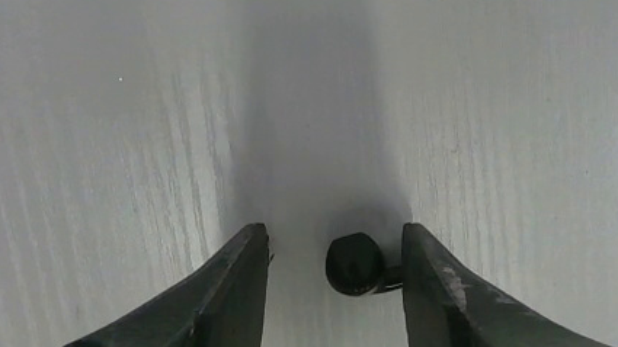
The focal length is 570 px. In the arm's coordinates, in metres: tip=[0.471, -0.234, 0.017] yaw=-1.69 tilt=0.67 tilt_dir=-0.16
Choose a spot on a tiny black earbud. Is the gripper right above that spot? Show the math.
Tiny black earbud: pixel (354, 263)
Going straight down, the gripper lands at: (332, 236)
Error right in the image ≈ 0.005 m
Error up in the image ≈ -0.005 m
Image right, in the arm's axes = (cos(yaw), sin(yaw)) = (cos(-1.69), sin(-1.69)) = (-0.119, -0.993)
Image up, in the arm's axes = (-sin(yaw), cos(yaw)) = (0.993, -0.119)
Move = error right * image right + error up * image up = 0.005 * (-0.119, -0.993) + (-0.005) * (0.993, -0.119) = (-0.006, -0.004) m
Goal = tip + move = (0.471, -0.234) + (-0.006, -0.004) = (0.465, -0.238) m
Length of the move = sqrt((-0.006)^2 + (-0.004)^2) = 0.007 m
Lined up (within 0.02 m)? 0.007 < 0.02, so yes
